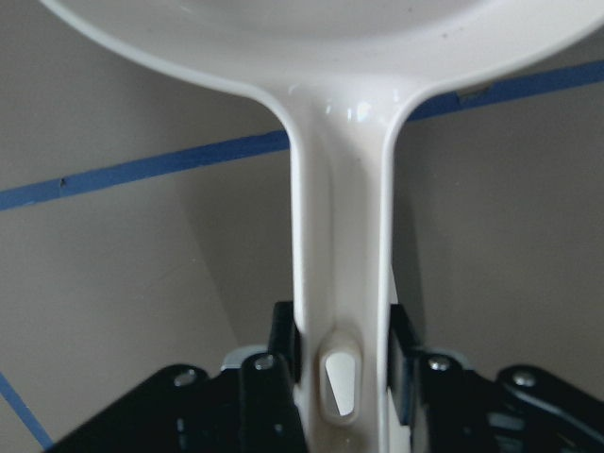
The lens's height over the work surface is 20.1 centimetres.
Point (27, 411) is 0.0 centimetres above the work surface.
